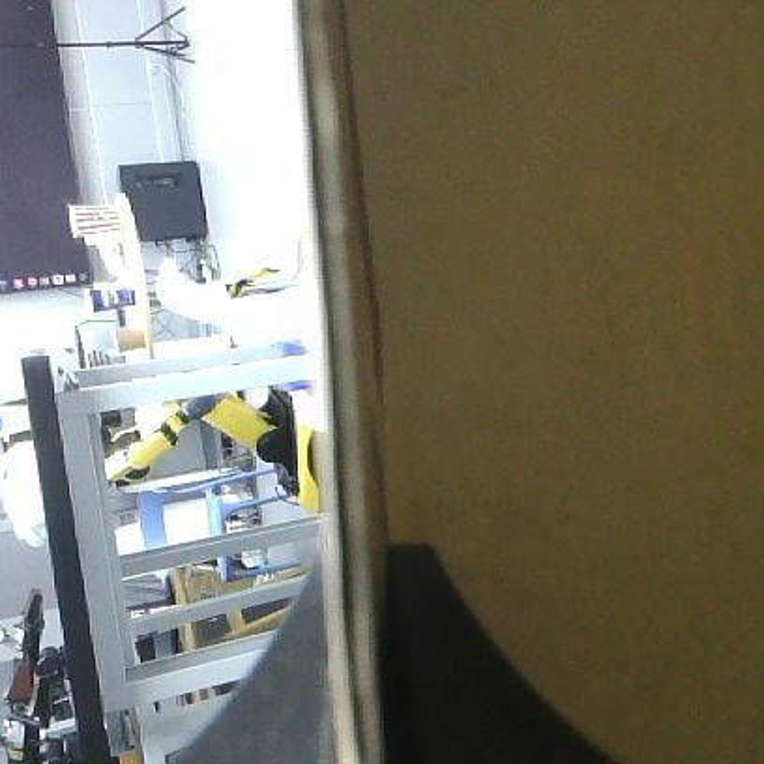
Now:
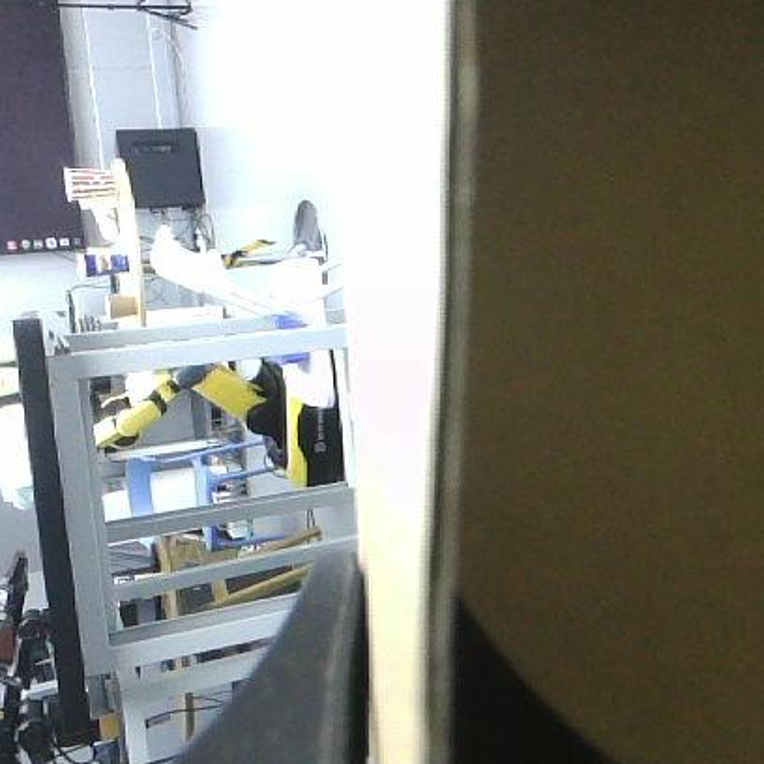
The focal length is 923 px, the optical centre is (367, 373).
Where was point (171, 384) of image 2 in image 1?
[180, 415]
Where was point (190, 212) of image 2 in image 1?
[194, 243]
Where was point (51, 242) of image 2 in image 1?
[58, 278]
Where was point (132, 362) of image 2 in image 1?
[140, 395]
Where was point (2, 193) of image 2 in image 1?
[8, 232]
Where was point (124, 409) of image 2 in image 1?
[135, 442]
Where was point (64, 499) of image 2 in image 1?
[77, 534]
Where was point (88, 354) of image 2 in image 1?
[98, 389]
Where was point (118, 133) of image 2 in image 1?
[121, 168]
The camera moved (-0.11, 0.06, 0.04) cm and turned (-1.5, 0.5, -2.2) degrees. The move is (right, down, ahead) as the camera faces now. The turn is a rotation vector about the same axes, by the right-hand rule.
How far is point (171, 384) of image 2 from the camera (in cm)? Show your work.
In image 1: (180, 415)
Lens distortion: small
Corrected for the turn = (180, 415) rotated by (1.5, -0.5, 2.2) degrees = (171, 383)
Disparity in y = 383 − 384 = -1 px, too small to triangulate
Depth ≈ 333.8 cm
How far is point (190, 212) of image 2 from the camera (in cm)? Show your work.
In image 1: (194, 243)
Lens distortion: small
Corrected for the turn = (194, 243) rotated by (1.5, -0.5, 2.2) degrees = (191, 211)
Disparity in x = 191 − 190 = 1 px, too small to triangulate
Depth ≈ 505.3 cm
